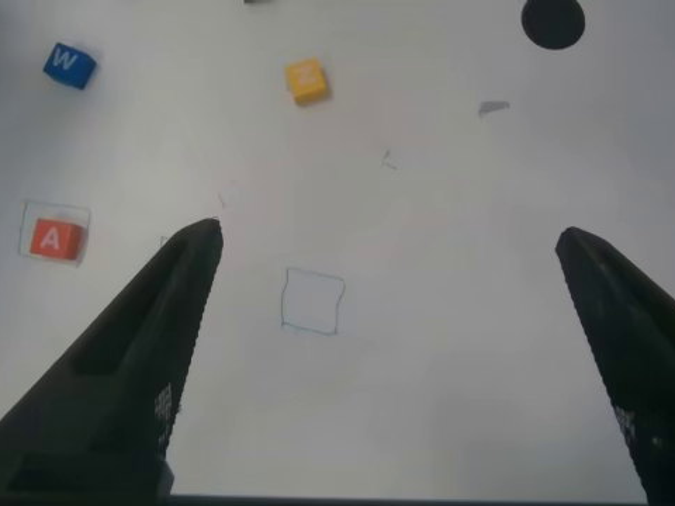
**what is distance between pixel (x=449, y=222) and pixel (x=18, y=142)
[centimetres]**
~38.3 cm

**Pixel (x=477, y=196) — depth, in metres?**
About 0.393 m.

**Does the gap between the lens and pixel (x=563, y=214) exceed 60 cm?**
no

